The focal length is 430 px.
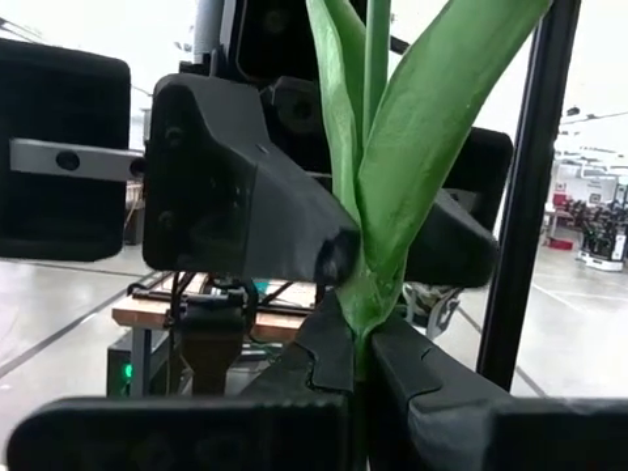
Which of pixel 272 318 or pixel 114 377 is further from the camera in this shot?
pixel 114 377

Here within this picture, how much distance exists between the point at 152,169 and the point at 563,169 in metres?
6.116

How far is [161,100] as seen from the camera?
0.386 ft

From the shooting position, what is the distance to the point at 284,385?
60mm

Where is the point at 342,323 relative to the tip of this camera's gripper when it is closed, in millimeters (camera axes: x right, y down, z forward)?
(-5, -2, -25)

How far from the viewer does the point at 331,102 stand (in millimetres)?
93

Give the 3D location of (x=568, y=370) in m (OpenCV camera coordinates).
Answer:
(1.970, 1.049, 3.237)

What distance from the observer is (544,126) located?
1.563ft

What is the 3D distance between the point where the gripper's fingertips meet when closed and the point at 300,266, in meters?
0.028

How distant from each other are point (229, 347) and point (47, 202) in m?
0.385

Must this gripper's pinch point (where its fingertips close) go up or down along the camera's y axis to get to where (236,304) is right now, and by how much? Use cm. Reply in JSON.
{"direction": "down", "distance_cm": 6.1}

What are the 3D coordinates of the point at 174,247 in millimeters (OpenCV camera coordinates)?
(-43, 4, 129)

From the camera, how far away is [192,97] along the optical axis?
4.67 inches

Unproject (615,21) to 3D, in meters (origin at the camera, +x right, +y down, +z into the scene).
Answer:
(2.401, -1.704, 3.340)

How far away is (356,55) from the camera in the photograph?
0.092m

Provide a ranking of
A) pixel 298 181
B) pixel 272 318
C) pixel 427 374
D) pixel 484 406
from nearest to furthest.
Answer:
pixel 484 406 → pixel 427 374 → pixel 298 181 → pixel 272 318

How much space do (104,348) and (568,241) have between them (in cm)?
550.1

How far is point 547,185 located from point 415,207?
478 millimetres

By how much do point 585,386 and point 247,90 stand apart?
12.127ft

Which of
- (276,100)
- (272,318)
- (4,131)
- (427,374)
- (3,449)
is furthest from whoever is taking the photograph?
(3,449)

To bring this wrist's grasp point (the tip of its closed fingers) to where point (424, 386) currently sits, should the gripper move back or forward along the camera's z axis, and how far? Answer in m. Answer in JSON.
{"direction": "back", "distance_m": 0.048}

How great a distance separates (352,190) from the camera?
87 millimetres

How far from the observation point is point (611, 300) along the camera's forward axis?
197.78 inches

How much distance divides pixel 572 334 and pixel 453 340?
1253 millimetres

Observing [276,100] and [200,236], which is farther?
[276,100]

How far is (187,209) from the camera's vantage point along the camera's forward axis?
0.127 meters

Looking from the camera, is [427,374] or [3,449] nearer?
[427,374]
